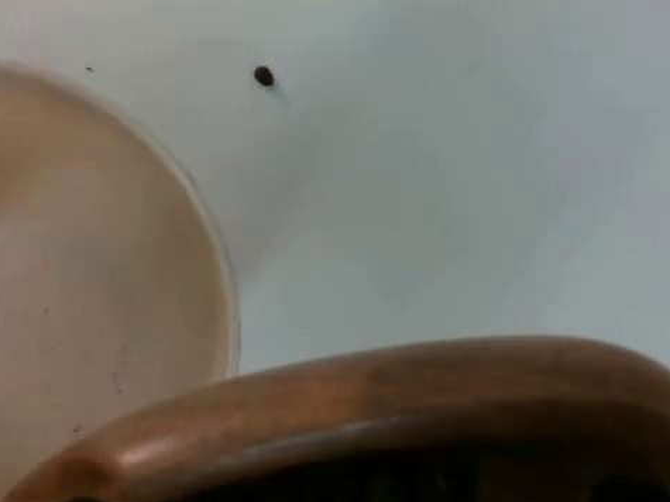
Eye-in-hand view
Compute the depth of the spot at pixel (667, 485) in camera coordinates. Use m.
0.101 m
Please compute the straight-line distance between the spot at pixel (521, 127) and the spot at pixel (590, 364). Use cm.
34.1 cm
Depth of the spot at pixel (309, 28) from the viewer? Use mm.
419 mm
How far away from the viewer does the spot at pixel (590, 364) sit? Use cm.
10.0 cm
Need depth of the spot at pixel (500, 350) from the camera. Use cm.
10.3 cm
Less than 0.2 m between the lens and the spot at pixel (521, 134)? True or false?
false
